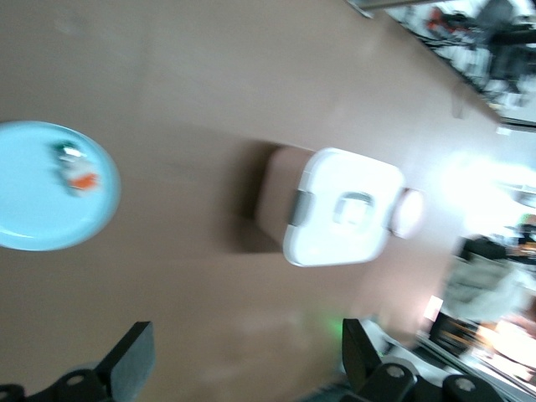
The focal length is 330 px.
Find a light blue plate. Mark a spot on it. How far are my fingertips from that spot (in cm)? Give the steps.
Where the fingertips would meet: pixel (251, 327), depth ≈ 16.4 cm
Light blue plate: pixel (42, 215), depth ≈ 46.7 cm
Ahead = object depth - fingertip depth = 46.7 - 16.4 = 30.3 cm
Right of the fingertips ≈ -32.3 cm
Down from the fingertips ≈ -4.6 cm
Straight-line distance = √(ahead² + right² + down²) = √(30.3² + (-32.3)² + (-4.6)²) = 44.5 cm
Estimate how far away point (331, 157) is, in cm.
58.3
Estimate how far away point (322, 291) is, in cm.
98.9
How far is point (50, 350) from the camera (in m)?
0.538
